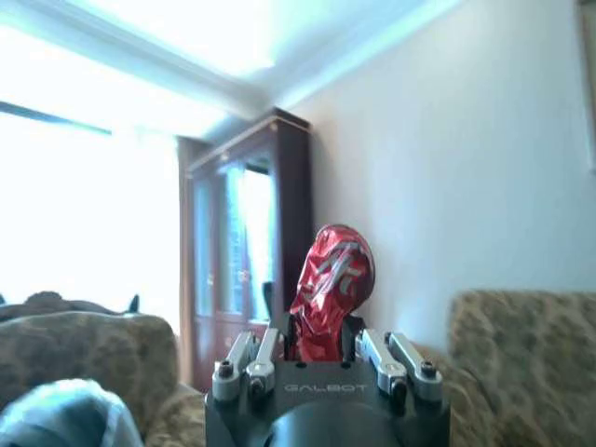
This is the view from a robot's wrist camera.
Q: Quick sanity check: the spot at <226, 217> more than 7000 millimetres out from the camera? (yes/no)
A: No
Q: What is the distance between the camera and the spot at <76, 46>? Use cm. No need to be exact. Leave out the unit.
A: 211
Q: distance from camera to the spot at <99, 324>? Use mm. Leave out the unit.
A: 1280
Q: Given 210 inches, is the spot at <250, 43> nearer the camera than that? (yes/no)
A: Yes
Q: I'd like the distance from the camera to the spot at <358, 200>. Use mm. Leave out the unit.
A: 2349
